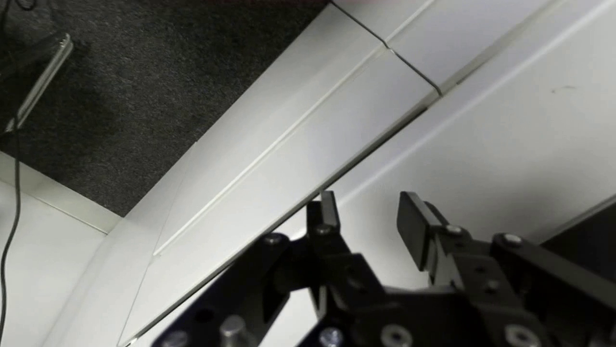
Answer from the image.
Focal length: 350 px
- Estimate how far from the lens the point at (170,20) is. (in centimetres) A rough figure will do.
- 101 cm
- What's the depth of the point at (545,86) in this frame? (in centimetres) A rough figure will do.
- 31 cm
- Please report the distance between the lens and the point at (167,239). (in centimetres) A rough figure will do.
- 75 cm
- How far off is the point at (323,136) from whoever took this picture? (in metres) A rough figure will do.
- 0.50 m
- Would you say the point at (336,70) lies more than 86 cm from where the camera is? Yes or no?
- no
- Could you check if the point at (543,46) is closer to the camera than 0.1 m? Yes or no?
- no
